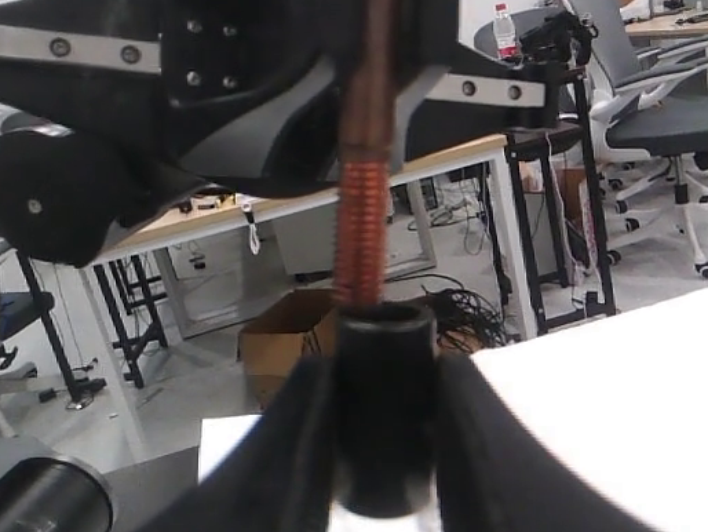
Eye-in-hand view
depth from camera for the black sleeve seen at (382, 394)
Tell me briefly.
0.11 m from the camera.
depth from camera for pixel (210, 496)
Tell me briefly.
0.08 m from the camera.
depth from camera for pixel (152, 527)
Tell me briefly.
0.07 m from the camera.
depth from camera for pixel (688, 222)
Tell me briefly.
2.56 m from the camera.
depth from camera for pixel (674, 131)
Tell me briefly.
2.31 m from the camera.
